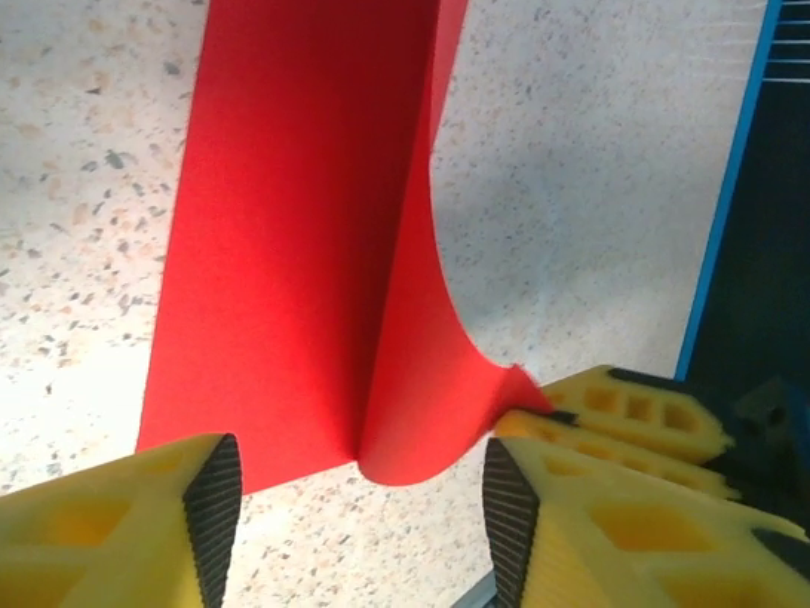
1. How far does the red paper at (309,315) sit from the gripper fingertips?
Approximately 4 inches
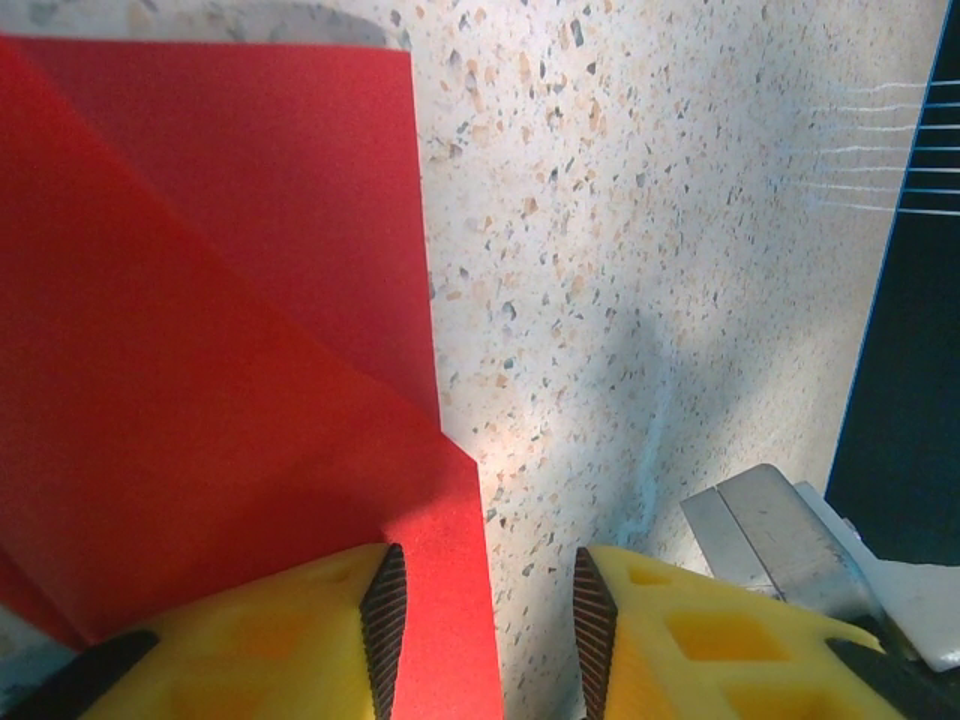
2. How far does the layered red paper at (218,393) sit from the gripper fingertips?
Approximately 2 inches
